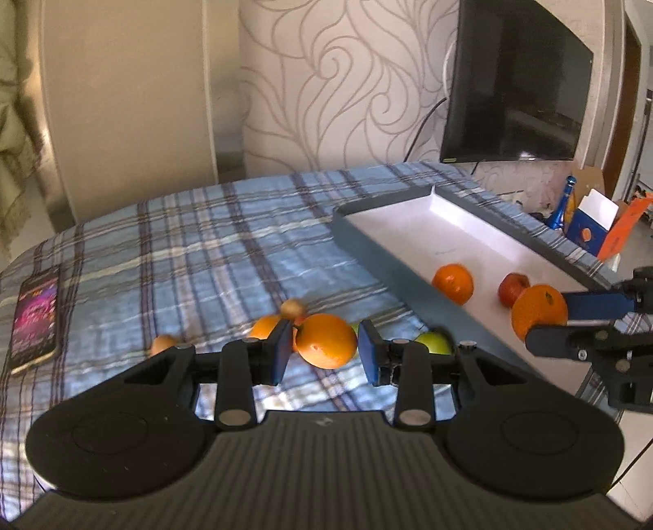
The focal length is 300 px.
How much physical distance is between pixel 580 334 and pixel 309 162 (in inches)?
23.29

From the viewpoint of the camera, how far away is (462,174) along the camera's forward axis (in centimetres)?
59.8

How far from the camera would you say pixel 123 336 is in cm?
22.5

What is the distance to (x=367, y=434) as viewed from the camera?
54mm

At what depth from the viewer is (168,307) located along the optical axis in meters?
0.259

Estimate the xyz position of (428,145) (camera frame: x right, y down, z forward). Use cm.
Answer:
(26.8, -28.9, 72.9)

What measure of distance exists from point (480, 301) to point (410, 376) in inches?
9.01

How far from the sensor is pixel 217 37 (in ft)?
1.180

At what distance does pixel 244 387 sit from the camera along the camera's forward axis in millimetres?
75

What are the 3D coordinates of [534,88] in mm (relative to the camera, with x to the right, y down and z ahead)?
(636, -511, 660)

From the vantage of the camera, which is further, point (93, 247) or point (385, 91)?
point (385, 91)

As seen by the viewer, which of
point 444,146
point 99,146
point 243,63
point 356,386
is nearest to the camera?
point 356,386

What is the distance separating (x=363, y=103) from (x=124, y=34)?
0.493 meters

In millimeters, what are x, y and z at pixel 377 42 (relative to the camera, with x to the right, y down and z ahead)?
(108, -449, 519)

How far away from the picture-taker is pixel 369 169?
522 millimetres

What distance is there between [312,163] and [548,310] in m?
0.567

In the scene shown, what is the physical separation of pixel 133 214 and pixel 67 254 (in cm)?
11.7

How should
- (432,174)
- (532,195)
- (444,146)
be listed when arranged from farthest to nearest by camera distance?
(532,195) → (444,146) → (432,174)

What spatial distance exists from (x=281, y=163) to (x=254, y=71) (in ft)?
0.658

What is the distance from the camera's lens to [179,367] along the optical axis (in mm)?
81

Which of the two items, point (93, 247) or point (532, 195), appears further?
point (532, 195)

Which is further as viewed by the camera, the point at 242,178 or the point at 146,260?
the point at 242,178

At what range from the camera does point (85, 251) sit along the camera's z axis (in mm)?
313
